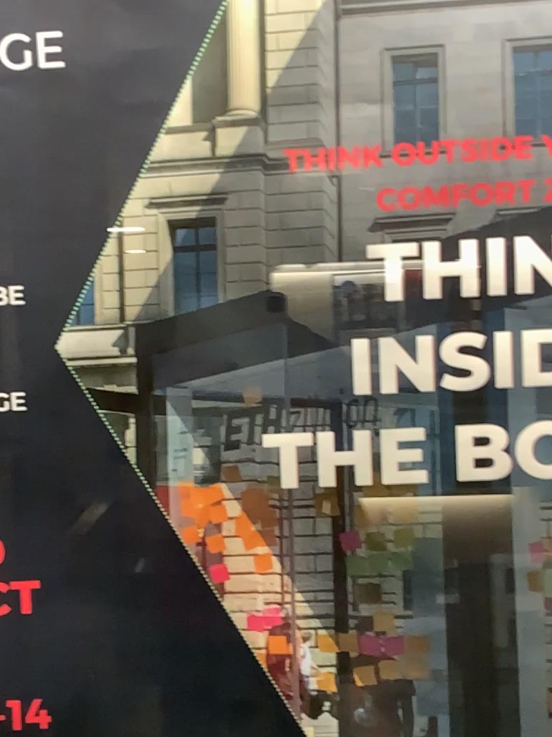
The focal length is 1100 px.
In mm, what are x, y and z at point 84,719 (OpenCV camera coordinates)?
(-178, 326, 1009)

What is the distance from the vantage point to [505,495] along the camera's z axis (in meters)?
0.99

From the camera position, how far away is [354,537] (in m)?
0.99

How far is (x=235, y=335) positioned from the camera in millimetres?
982

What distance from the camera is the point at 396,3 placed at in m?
0.96

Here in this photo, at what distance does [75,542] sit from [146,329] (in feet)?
0.68

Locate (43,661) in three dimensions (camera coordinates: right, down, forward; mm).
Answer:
(-216, 273, 1006)

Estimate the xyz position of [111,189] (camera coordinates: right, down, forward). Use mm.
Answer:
(-147, -159, 974)

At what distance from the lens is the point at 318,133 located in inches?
38.0

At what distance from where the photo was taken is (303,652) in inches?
39.3

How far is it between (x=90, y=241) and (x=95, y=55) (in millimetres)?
164

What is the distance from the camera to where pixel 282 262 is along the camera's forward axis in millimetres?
979

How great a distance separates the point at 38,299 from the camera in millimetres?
982

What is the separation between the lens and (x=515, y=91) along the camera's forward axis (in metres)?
0.97

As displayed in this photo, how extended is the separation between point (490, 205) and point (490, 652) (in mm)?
400
